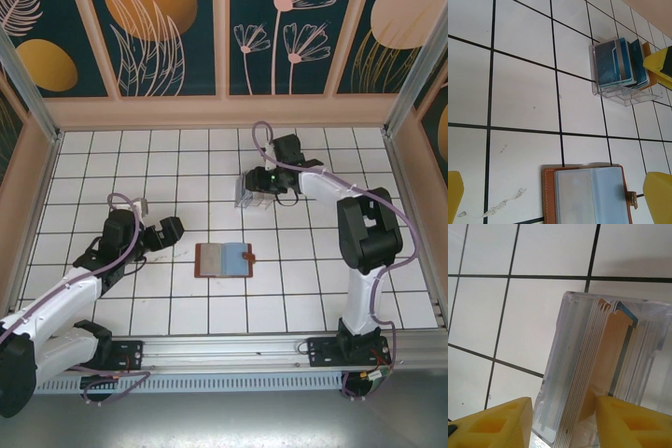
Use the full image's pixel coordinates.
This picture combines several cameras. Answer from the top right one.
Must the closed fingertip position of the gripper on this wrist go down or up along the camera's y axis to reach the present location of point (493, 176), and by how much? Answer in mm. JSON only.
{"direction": "down", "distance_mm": 31}

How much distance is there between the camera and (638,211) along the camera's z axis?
1.018 ft

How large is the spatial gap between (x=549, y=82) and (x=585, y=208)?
0.574 feet

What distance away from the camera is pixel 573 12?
363 mm

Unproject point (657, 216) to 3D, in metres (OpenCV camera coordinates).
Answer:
(0.044, 0.047, 0.084)

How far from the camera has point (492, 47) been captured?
0.748 feet

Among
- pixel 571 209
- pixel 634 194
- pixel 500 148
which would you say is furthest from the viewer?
pixel 634 194

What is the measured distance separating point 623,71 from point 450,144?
26.8 centimetres

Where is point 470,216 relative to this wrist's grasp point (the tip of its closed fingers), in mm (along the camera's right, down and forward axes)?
(-78, 61, 69)

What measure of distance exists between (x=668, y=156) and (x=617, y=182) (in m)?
0.22

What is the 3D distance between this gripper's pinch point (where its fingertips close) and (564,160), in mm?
156

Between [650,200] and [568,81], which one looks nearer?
[650,200]

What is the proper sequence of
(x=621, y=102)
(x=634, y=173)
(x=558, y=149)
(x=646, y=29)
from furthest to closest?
(x=646, y=29)
(x=621, y=102)
(x=634, y=173)
(x=558, y=149)

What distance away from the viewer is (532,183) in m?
0.21

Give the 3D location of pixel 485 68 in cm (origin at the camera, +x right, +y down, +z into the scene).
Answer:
(-8.8, -5.1, 21.4)

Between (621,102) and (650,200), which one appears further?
(621,102)

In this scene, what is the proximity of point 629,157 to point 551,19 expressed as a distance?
279mm

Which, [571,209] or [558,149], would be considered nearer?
[571,209]

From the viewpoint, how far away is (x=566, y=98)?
282 mm

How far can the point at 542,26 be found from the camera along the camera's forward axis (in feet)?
0.97

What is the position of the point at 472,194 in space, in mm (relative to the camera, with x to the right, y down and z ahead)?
(-83, 78, 169)

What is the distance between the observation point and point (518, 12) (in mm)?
273

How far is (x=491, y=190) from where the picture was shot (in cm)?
18.0

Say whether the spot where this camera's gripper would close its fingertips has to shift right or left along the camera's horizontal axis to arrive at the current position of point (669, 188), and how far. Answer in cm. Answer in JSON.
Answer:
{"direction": "right", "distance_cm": 4.8}

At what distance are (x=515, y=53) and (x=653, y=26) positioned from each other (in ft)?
1.90

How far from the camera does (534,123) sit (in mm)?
234

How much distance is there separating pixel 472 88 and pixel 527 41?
115mm
